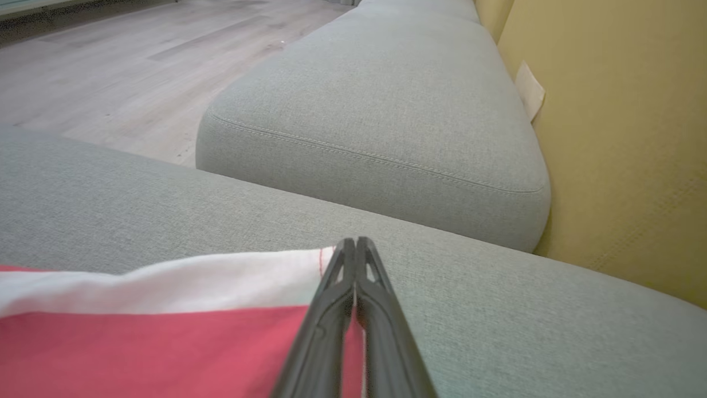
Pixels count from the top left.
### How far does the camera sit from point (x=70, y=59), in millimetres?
1359 millimetres from the camera.

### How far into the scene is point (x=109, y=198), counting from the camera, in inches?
Approximately 9 inches.

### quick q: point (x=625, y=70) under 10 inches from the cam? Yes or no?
no

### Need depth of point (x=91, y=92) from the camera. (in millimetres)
1141 millimetres, roughly.

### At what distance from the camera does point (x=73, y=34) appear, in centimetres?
Roughly 165 centimetres from the viewpoint.

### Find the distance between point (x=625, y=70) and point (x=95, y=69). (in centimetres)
About 186 centimetres apart.

